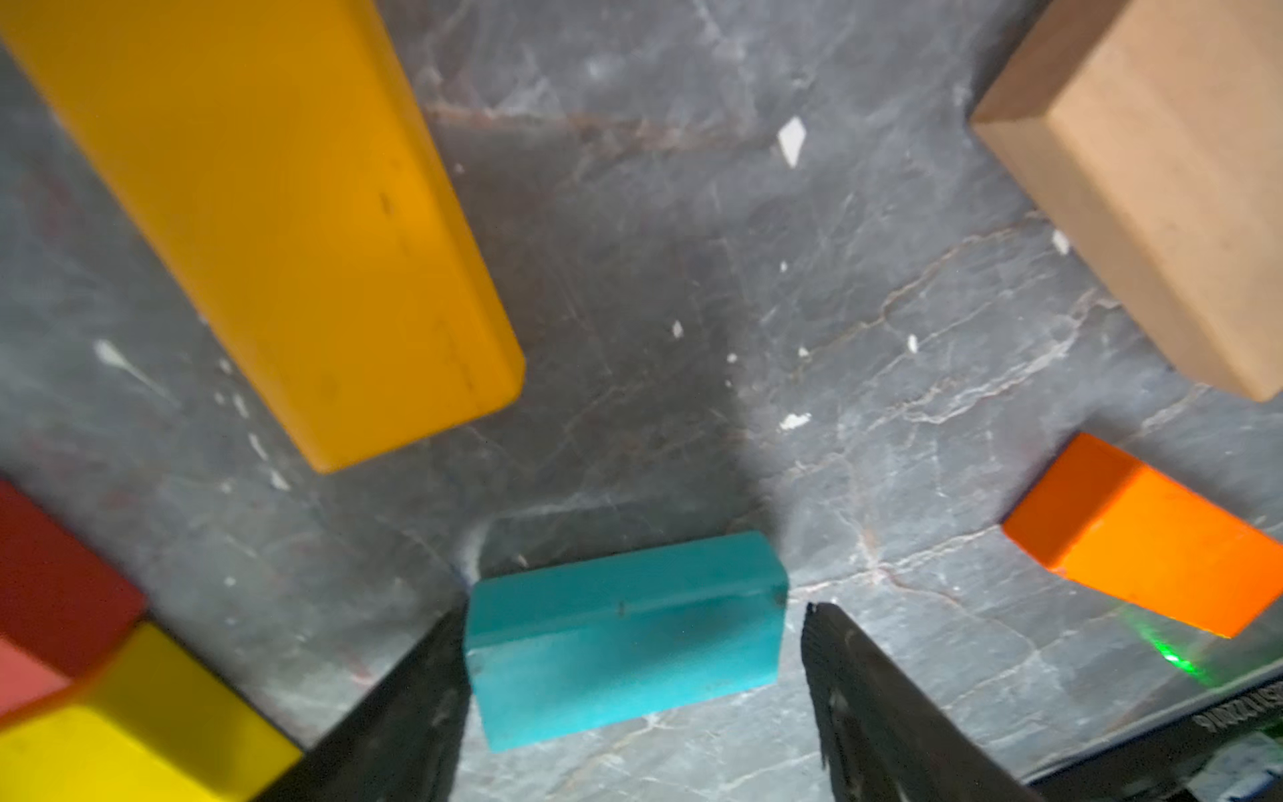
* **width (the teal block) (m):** 0.033
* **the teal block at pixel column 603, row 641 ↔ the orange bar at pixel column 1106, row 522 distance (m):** 0.110
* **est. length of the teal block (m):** 0.059
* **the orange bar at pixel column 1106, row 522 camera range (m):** 0.097
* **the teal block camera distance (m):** 0.081
